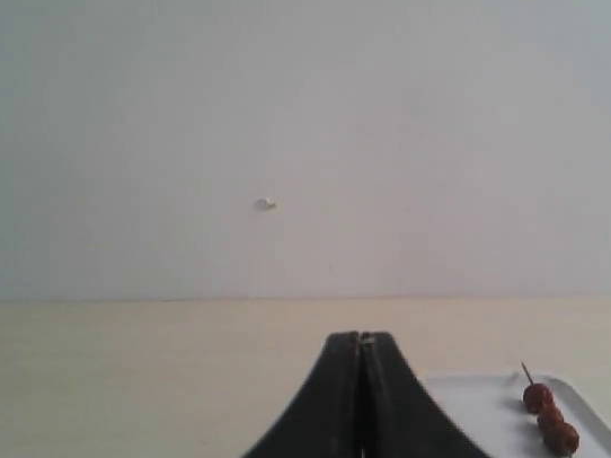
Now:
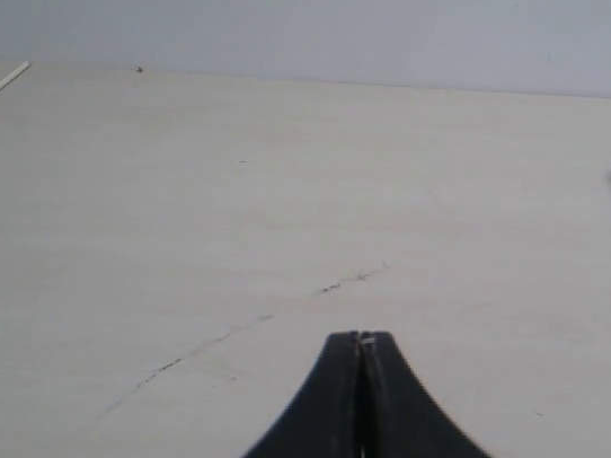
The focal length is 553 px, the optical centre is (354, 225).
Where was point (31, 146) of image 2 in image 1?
out of view
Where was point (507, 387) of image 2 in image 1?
out of view
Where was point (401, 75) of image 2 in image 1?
[181, 290]
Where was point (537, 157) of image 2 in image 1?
hidden
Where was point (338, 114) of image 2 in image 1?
[105, 345]
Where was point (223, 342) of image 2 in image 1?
out of view
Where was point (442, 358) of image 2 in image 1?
out of view
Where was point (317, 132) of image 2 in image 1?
[74, 374]
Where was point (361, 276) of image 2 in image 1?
out of view
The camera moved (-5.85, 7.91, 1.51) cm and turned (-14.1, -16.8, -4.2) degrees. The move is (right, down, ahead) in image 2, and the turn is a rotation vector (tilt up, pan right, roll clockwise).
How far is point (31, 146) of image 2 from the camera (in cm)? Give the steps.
In image 1: out of view, so can't triangulate
Depth: about 49.2 cm
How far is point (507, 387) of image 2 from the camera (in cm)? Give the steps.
In image 1: out of view, so can't triangulate
Depth: about 31.9 cm
